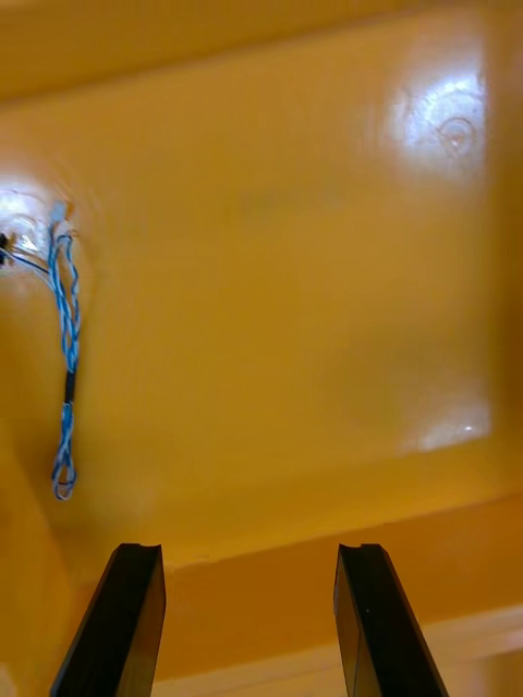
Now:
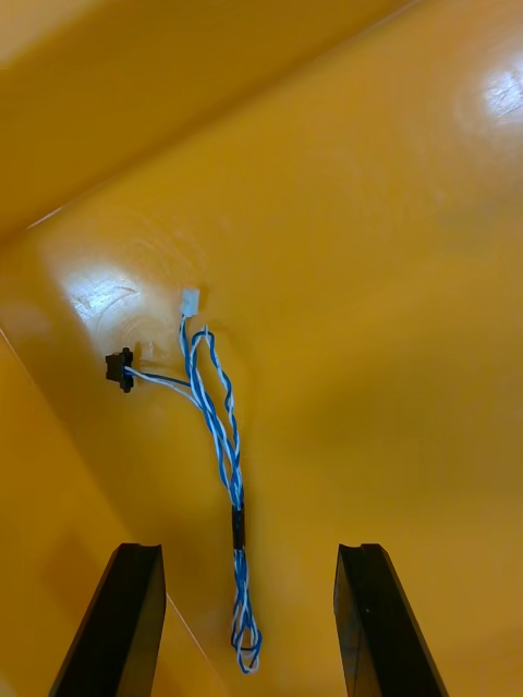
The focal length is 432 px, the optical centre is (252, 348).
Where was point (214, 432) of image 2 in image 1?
[61, 311]
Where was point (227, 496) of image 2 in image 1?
[64, 360]
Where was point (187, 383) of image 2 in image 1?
[47, 271]
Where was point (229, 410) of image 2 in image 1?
[74, 295]
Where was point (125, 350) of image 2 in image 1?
[1, 235]
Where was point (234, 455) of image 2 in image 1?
[74, 331]
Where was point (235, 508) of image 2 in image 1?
[69, 371]
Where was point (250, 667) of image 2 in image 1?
[63, 496]
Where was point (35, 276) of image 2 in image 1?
out of view
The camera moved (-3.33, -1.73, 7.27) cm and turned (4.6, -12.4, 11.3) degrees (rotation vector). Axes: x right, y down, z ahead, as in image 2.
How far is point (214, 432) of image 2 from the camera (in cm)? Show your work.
Same point in image 1: (61, 311)
Lens distortion: small
With the camera's turn undone = (61, 311) rotated by (-4.6, 12.4, -11.3) degrees = (164, 374)
Disparity in y = 374 - 432 = -58 px
Pixels from centre = 374 - 348 = 26 px
Depth = (focal length * move down - pixels from centre * move ahead) / disparity = (432 * (-1.73) - 26 * 7.27) / (-58) = (-747.36 - 189.02) / (-58) = -936.38 / (-58) = 16.1 cm
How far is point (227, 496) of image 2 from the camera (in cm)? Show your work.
Same point in image 1: (64, 360)
Lens distortion: small
With the camera's turn undone = (64, 360) rotated by (-4.6, 12.4, -11.3) degrees = (174, 419)
Disparity in y = 419 - 496 = -77 px
Pixels from centre = 419 - 348 = 71 px
Depth = (focal length * move down - pixels from centre * move ahead) / disparity = (432 * (-1.73) - 71 * 7.27) / (-77) = (-747.36 - 516.17) / (-77) = -1263.53 / (-77) = 16.4 cm
